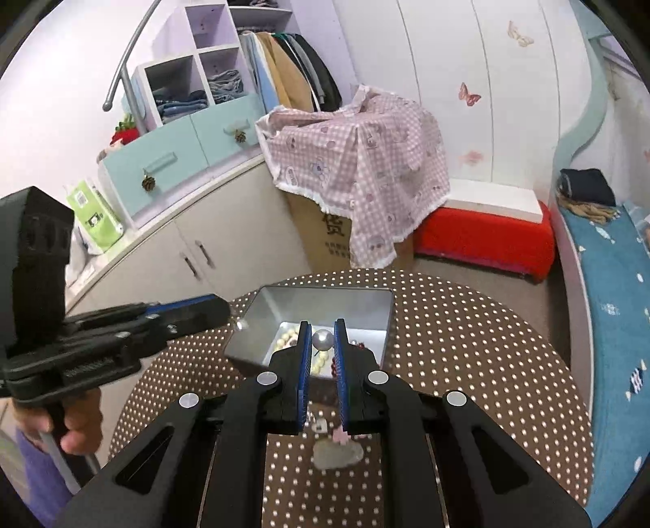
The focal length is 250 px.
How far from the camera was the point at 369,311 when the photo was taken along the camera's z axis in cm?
24.5

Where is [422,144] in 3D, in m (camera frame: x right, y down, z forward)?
(0.456, -0.560, 0.951)

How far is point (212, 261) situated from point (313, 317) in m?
0.718

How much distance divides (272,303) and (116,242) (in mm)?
852

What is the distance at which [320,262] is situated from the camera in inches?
49.81

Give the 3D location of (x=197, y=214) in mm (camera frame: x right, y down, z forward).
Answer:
(-428, -196, 790)

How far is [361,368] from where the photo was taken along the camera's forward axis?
8.6 centimetres

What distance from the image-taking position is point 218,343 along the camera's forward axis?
12.27 inches

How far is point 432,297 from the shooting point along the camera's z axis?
0.924 feet

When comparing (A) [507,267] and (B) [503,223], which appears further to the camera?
(A) [507,267]

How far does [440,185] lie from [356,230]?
24.59 inches

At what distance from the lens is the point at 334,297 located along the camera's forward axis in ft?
0.809

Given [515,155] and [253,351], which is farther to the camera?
[515,155]

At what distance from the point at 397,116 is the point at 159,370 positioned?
3.529 ft

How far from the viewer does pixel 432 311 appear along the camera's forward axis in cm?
26.6

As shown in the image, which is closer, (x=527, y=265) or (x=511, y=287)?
(x=527, y=265)

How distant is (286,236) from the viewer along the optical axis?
1.167 meters
